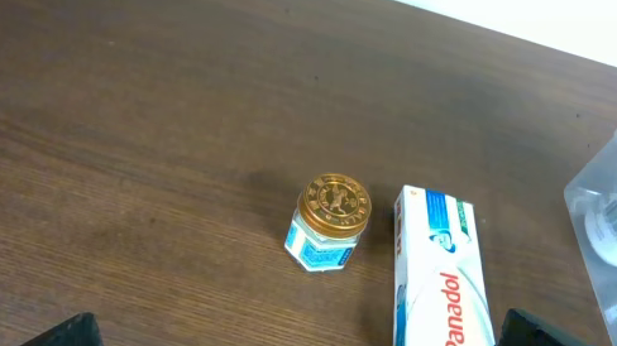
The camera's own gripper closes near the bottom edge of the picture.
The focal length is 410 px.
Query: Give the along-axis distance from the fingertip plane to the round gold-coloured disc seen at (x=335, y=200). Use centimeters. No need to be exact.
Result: 13 centimeters
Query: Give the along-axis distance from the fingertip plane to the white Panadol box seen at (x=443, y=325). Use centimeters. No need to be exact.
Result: 9 centimeters
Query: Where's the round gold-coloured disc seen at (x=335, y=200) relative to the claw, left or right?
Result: Right
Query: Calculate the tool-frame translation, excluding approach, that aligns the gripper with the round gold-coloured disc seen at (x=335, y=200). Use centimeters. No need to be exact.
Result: Right: 2 centimeters and down: 3 centimeters
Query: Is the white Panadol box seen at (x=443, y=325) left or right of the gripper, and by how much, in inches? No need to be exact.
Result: Right: 3 inches
